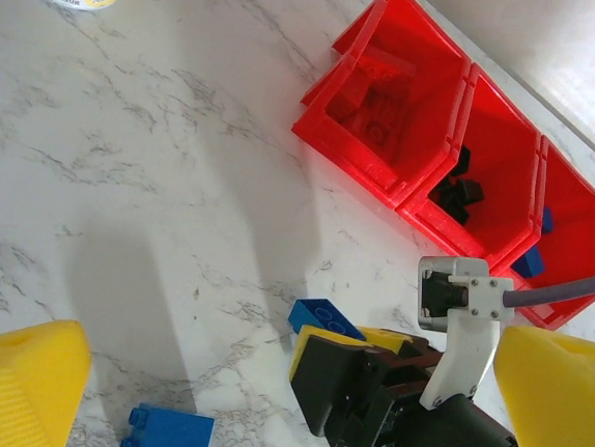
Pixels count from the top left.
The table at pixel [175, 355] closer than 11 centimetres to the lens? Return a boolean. False
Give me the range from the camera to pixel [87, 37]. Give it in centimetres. Roughly 29 centimetres from the viewpoint.
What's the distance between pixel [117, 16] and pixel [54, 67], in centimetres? Close to 7 centimetres.
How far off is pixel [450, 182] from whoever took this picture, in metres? The depth is 0.43 metres.
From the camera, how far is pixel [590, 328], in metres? The depth is 0.55 metres.
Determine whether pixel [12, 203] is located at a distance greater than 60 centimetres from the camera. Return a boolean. False
